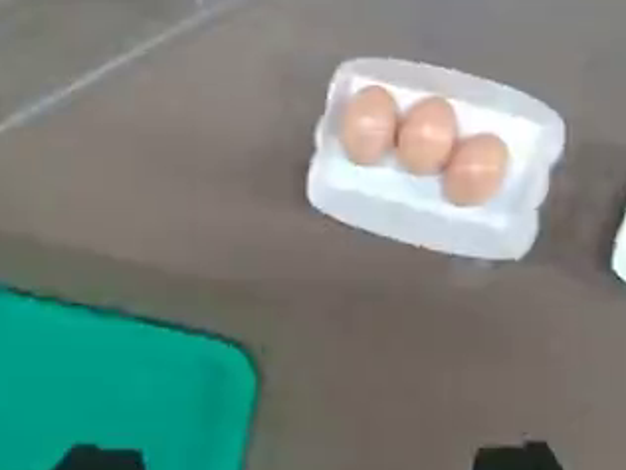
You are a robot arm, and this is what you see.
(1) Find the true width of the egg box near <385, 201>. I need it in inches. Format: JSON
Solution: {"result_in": 6.9}
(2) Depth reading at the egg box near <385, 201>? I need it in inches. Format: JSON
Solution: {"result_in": 22.4}
